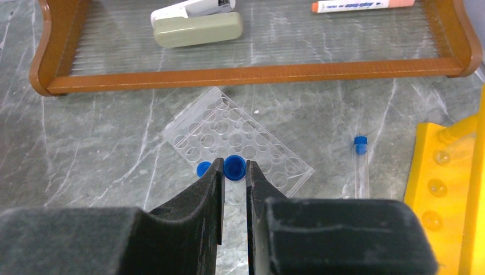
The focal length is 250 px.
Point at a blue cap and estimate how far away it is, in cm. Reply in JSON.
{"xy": [234, 162], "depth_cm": 13.7}
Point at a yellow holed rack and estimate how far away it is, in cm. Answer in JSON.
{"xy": [445, 192], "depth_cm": 22.9}
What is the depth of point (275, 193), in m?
0.093
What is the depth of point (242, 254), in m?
0.234
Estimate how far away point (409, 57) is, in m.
0.298
